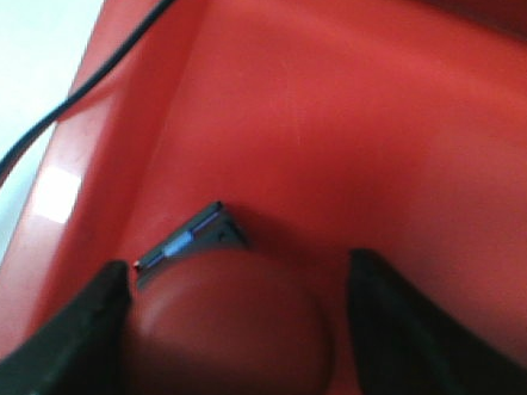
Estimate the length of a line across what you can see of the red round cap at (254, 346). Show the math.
Actual span: about 3.5 cm
Edges: (125, 346), (330, 346)
Span in the image = 330 - 125 = 205 px
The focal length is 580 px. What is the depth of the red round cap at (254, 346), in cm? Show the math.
Depth = focal length * actual span / span in the image = 580 * 3.5 / 205 = 9.9 cm
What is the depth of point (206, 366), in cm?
9.8
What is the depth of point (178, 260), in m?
0.104
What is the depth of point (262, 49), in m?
0.183
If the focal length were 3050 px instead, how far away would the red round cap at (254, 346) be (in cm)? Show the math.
Depth = focal length * actual span / span in the image = 3050 * 3.5 / 205 = 52.1 cm
